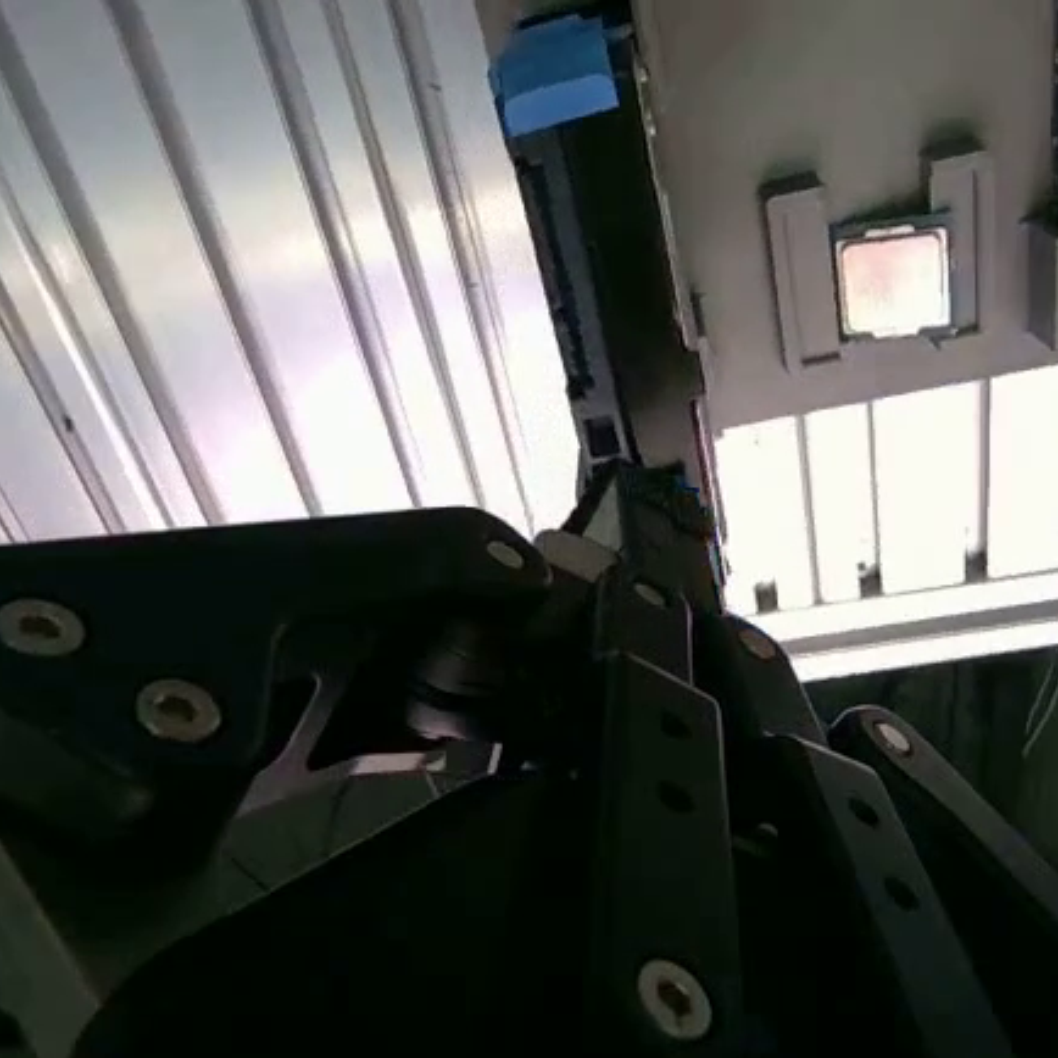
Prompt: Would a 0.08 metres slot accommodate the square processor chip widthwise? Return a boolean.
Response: True

